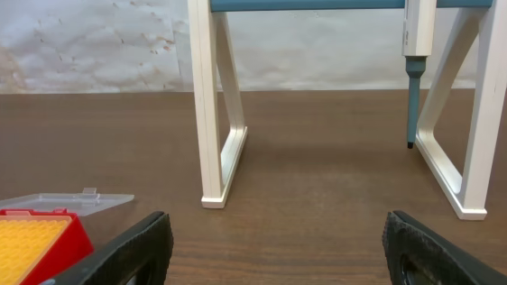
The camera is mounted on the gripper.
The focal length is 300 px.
Q: In the camera's view, shifting the gripper which way, left or right, would widen the sideways gap to the pipette seen at (x=414, y=59)?
A: left
Q: Would a gripper entering from the right border of the photo reach the tip box seen at (x=31, y=236) sooner than one entering from the left border?
A: no
Q: Does the left half of the photo contain more or less of the pipette seen at (x=414, y=59) than the right half?
A: less
